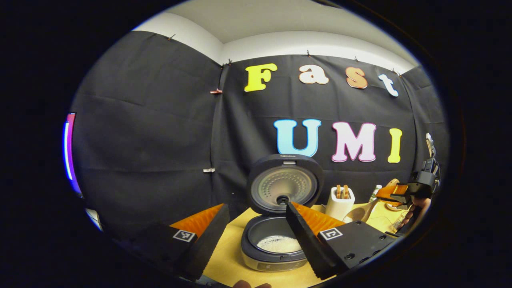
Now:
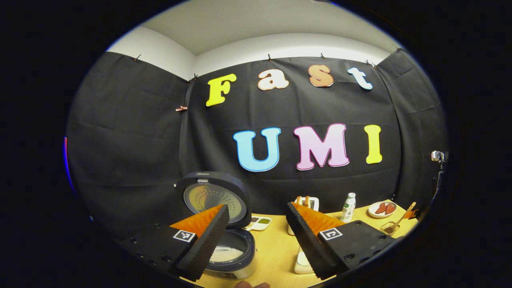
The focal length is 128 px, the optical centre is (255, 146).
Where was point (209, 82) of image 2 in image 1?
[247, 69]
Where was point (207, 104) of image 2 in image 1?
[246, 89]
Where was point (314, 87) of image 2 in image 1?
[350, 87]
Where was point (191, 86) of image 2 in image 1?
[225, 70]
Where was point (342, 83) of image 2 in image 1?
[374, 87]
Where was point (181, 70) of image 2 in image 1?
[213, 54]
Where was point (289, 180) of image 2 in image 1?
[324, 171]
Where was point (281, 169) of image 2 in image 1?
[318, 159]
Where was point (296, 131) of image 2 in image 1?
[334, 125]
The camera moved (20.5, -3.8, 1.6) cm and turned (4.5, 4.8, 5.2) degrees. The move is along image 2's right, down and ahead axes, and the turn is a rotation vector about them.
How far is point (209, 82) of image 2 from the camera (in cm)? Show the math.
In image 1: (247, 69)
Lens distortion: too large to triangulate
Depth by eye ≈ 102.7 cm
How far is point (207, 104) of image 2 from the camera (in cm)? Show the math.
In image 1: (246, 89)
Lens distortion: too large to triangulate
Depth by eye ≈ 99.9 cm
